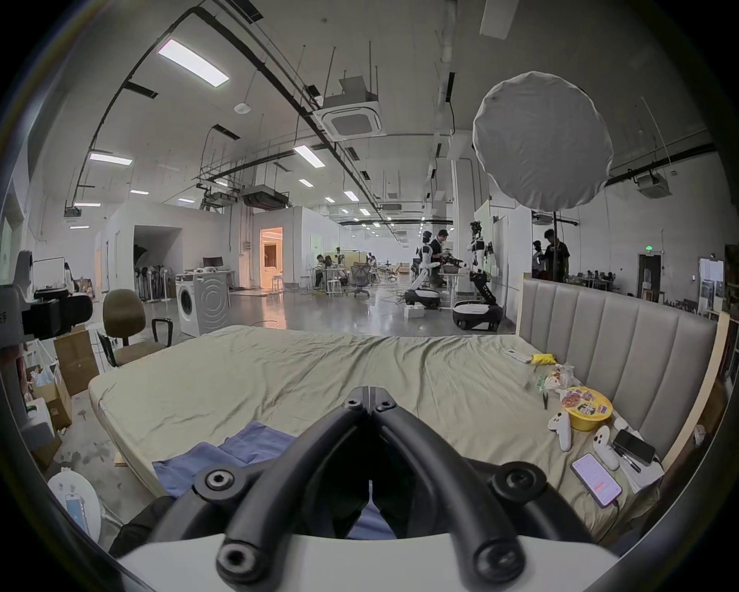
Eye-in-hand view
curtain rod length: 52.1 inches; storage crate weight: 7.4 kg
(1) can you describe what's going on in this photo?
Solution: a gripper is held over a bed with a pale greenish sheet and a crumpled blue cloth on it. some small items, including a phone and a yellow container, sit near the padded headboard. behind the bed is a big open room with robots, a few people and bright ceiling lights.
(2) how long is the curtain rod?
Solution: 52.1 inches
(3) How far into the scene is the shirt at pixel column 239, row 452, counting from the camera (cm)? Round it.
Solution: 36
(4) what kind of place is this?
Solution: it's a large open indoor workspace, like a robotics lab, with a bed set up in it.
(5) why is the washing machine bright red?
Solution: it isn't red, it's white
